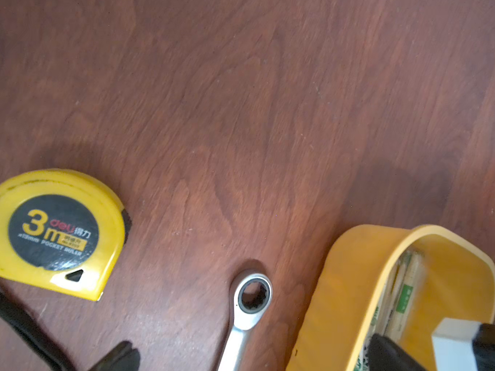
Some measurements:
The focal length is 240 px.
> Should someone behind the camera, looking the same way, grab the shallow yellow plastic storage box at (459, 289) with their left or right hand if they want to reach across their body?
left
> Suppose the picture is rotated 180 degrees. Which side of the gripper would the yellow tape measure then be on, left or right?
right
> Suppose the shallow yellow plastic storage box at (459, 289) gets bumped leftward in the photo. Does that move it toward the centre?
yes
